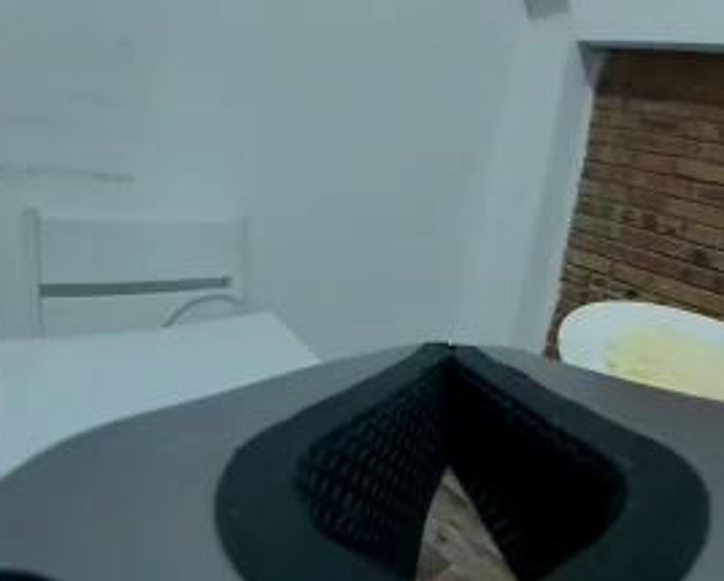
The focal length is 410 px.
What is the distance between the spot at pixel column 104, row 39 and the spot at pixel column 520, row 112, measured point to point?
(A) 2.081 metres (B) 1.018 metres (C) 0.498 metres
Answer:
B
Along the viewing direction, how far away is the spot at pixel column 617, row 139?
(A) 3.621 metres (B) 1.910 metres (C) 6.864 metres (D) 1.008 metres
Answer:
D
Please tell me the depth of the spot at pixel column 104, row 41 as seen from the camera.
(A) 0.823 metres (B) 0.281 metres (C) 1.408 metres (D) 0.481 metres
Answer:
D
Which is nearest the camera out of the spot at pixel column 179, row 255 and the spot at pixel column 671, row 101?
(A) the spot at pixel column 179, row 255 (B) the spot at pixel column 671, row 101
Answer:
A
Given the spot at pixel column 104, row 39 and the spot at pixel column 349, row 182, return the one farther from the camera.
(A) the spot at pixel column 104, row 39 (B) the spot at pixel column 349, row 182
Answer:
B
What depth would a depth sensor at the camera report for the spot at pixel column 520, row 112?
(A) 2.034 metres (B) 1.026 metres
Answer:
B
